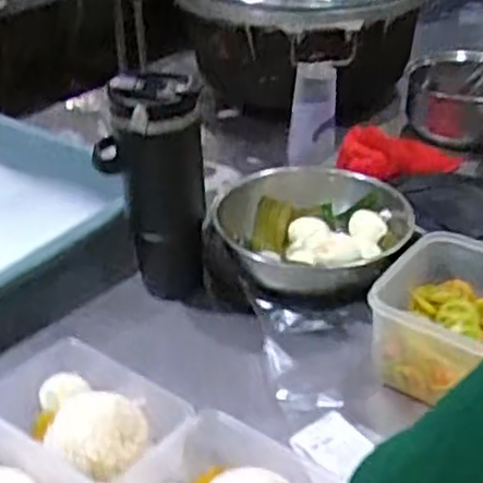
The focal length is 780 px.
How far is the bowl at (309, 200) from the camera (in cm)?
89.1
